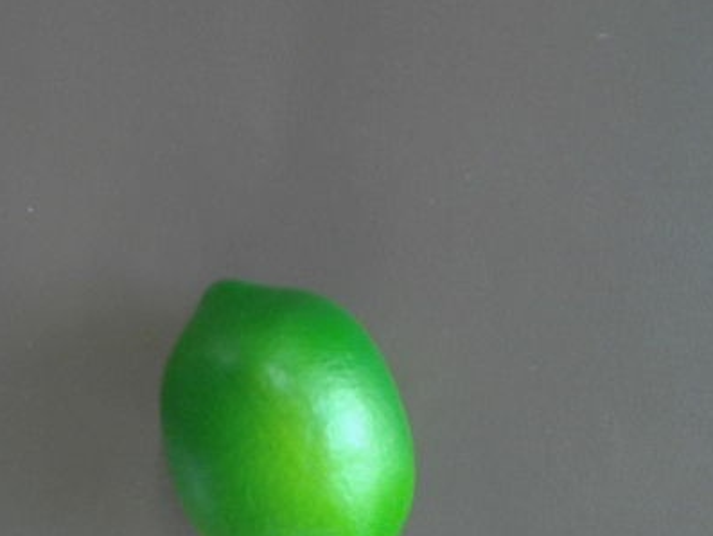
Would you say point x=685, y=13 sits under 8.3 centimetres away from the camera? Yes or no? No.
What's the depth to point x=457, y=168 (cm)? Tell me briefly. The depth of point x=457, y=168 is 20.5 centimetres.
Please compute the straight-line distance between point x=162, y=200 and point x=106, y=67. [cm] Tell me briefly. A string stretched from point x=162, y=200 to point x=106, y=67 would measure 3.8 centimetres.
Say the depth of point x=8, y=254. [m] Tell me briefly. The range from the camera to point x=8, y=254 is 0.217 metres.
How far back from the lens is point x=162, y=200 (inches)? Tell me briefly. The range from the camera to point x=162, y=200 is 8.4 inches.
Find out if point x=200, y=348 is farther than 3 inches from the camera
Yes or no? Yes.
